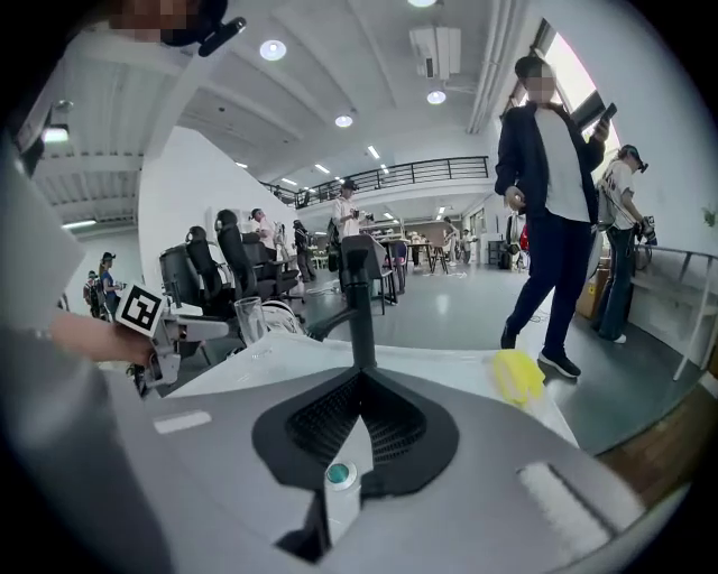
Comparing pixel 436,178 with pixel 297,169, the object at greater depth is pixel 297,169.
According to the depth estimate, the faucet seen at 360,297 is 0.26 metres from the camera.
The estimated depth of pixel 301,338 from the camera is 0.41 metres.
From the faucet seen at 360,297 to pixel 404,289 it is 2.26 metres.
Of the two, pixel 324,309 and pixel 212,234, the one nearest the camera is pixel 324,309.
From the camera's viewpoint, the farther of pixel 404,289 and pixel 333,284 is pixel 333,284.
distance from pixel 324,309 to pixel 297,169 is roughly 7.40 metres
